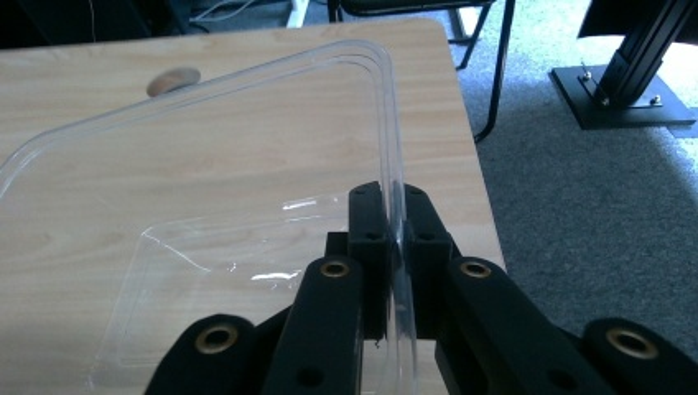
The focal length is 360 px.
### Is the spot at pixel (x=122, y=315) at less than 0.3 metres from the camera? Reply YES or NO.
YES

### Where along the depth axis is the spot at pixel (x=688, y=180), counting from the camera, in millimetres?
I'd say 895 millimetres.

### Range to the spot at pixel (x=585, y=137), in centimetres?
I'd say 102.5 centimetres.

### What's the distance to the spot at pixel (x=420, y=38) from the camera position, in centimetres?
The spot at pixel (x=420, y=38) sits about 32.7 centimetres away.

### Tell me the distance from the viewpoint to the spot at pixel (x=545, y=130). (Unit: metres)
The camera is 1.062 metres from the spot at pixel (x=545, y=130).

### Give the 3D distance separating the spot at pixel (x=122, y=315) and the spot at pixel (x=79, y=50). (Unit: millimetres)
That's roughly 346 millimetres.

